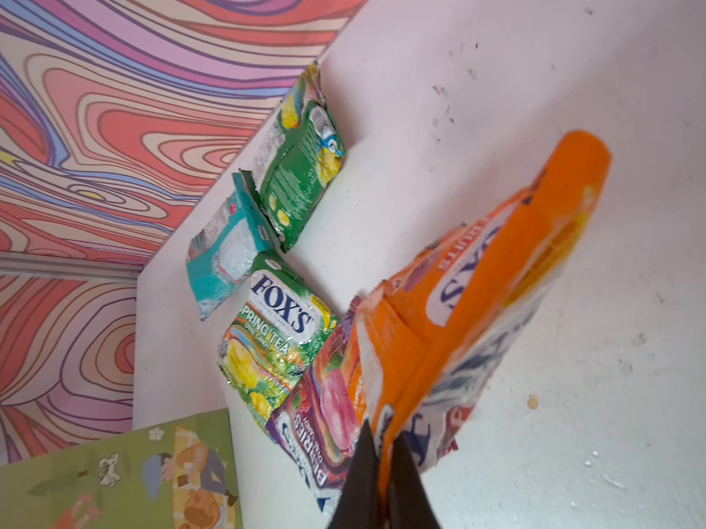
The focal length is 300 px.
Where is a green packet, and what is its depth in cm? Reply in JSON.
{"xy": [280, 329], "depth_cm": 29.1}
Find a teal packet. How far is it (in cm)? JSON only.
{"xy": [224, 248], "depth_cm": 37.8}
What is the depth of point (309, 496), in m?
0.286
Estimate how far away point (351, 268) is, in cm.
28.4
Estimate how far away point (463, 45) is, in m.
0.239
